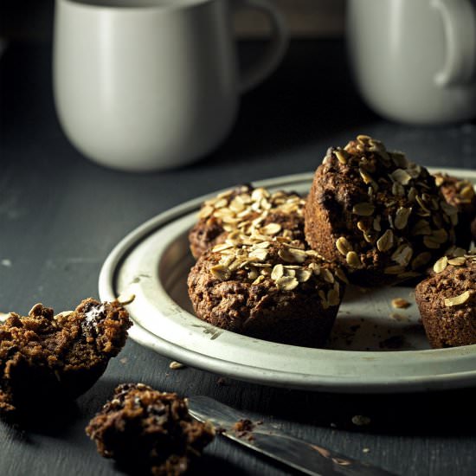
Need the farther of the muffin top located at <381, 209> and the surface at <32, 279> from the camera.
the surface at <32, 279>

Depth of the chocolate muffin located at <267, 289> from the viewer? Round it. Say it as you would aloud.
fifty-nine centimetres

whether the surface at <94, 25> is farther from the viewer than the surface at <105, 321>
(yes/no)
yes

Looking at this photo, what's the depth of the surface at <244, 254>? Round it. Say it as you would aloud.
sixty-one centimetres

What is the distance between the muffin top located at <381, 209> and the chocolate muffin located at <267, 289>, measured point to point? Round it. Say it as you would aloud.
seven centimetres

